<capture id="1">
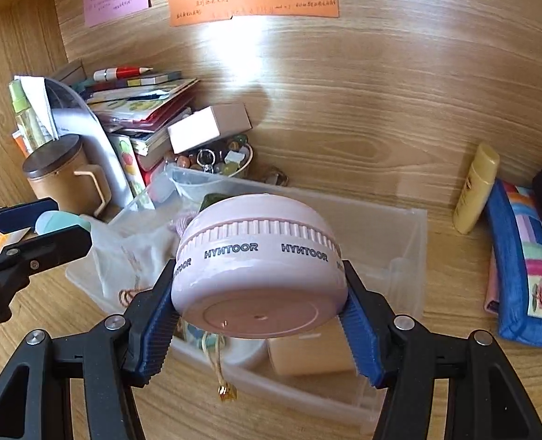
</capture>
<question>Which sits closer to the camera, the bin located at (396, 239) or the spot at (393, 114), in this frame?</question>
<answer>The bin located at (396, 239) is closer to the camera.</answer>
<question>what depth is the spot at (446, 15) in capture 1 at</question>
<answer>Somewhere near 7.2 inches.</answer>
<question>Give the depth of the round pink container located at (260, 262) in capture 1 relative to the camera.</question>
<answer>Close to 3.2 inches.</answer>
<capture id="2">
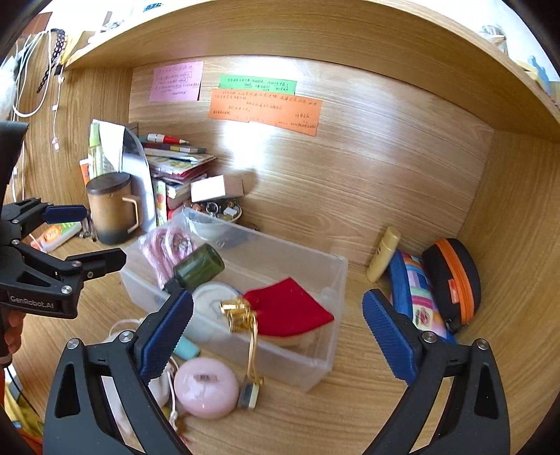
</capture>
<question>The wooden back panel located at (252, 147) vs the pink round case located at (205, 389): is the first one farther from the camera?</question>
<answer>yes</answer>
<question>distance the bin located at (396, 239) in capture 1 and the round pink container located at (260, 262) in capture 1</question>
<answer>Just about 7.4 inches.</answer>
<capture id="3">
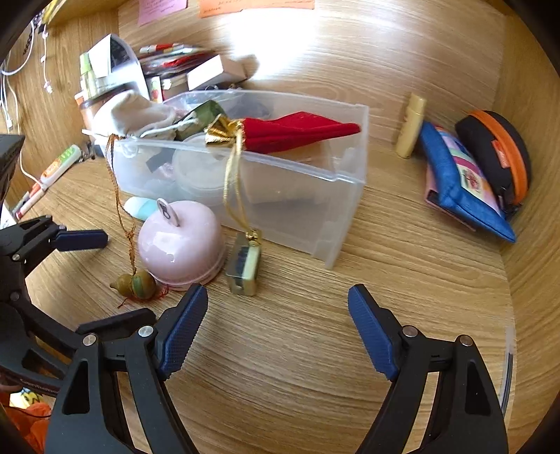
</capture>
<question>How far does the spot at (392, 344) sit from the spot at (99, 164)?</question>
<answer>Around 16.8 inches, point to point.</answer>
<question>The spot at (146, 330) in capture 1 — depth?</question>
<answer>2.9 inches.</answer>
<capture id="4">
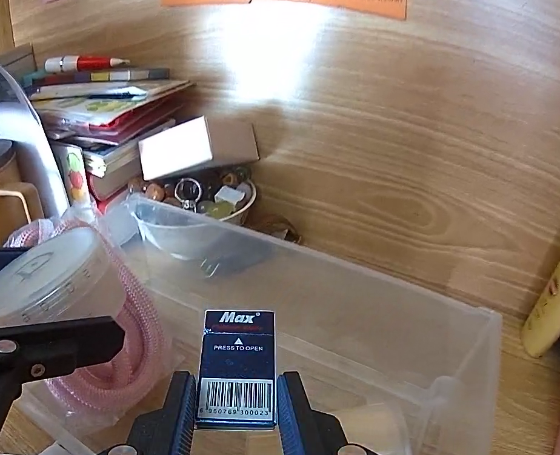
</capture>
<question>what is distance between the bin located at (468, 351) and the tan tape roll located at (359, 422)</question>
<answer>That's roughly 3.8 inches.</answer>
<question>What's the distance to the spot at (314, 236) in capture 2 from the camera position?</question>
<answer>Approximately 16.0 inches.</answer>
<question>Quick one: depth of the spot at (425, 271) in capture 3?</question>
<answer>It's about 5.9 inches away.</answer>
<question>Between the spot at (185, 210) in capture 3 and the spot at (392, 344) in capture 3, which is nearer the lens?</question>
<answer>The spot at (392, 344) in capture 3 is closer.</answer>
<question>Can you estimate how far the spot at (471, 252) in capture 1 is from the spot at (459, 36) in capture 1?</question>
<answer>About 8.9 inches, straight-line.</answer>
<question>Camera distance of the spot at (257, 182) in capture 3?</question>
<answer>4.8 inches from the camera.</answer>
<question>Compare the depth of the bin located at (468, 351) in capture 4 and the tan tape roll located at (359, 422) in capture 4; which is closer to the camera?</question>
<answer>I'd say the tan tape roll.</answer>
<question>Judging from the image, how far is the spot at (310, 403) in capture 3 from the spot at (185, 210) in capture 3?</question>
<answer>Approximately 5.5 inches.</answer>
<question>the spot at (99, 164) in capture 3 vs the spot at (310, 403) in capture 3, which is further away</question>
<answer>the spot at (99, 164) in capture 3</answer>
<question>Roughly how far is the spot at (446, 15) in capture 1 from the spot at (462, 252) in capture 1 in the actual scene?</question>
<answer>9.7 inches or so.</answer>
